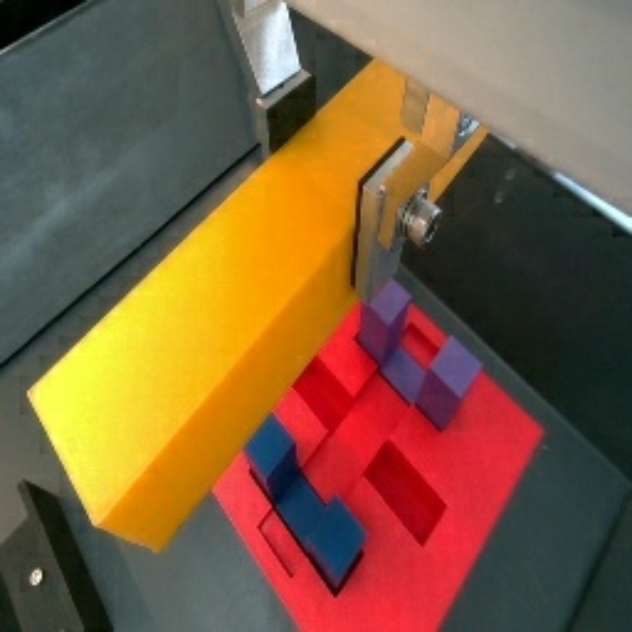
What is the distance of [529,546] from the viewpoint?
0.35 m

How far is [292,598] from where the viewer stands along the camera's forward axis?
291 millimetres

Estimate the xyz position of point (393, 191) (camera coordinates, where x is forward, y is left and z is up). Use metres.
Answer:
(0.116, -0.026, 0.028)

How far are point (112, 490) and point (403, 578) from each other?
10.21 inches

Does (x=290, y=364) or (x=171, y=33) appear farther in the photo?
(x=171, y=33)

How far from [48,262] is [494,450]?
19.86 inches

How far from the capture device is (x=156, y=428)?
104 millimetres

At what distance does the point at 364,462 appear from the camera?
0.34 meters

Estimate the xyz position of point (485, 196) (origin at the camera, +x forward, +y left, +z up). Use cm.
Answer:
(36.5, -16.8, 8.5)

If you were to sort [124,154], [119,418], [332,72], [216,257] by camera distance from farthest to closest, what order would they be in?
1. [332,72]
2. [124,154]
3. [216,257]
4. [119,418]

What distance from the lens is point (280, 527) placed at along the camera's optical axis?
322 millimetres

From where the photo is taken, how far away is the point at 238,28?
0.12 meters

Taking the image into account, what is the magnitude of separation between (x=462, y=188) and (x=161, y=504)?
357 mm

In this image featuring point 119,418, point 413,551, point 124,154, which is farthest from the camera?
point 124,154

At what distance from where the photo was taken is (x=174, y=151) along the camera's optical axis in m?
0.52

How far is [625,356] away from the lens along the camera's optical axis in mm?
323

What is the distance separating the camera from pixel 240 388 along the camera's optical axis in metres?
0.12

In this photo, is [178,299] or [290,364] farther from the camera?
[290,364]

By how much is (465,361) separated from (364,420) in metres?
0.10

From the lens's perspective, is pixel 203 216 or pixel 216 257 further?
pixel 203 216

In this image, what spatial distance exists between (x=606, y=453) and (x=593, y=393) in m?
0.05

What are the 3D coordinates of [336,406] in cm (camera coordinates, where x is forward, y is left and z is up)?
(38.5, -2.8, -6.8)

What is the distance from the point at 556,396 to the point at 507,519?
110mm
